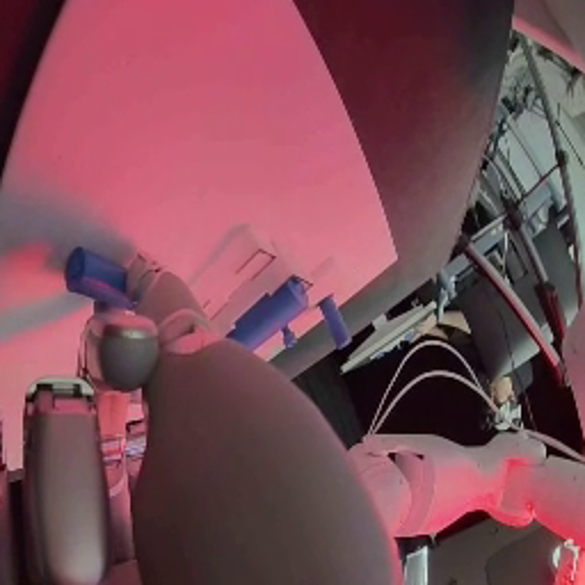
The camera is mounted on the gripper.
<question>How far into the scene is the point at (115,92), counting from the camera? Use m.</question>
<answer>0.071</answer>
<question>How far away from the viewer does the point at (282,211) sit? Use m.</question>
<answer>0.167</answer>
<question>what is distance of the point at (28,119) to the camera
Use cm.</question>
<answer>5.7</answer>
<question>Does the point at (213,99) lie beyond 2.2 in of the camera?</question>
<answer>yes</answer>
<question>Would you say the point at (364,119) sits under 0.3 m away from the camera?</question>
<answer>yes</answer>
